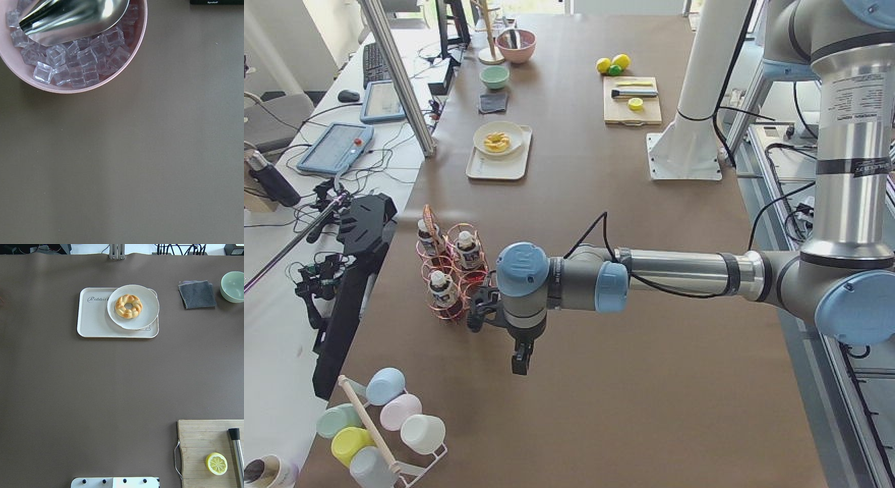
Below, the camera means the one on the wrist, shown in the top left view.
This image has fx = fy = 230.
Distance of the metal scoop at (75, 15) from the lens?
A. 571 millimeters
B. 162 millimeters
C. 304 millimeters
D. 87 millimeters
C
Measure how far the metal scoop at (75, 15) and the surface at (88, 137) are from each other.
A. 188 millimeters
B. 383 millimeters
A
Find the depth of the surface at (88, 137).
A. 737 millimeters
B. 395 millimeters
B
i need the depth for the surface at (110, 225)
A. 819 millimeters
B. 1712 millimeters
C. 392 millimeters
C
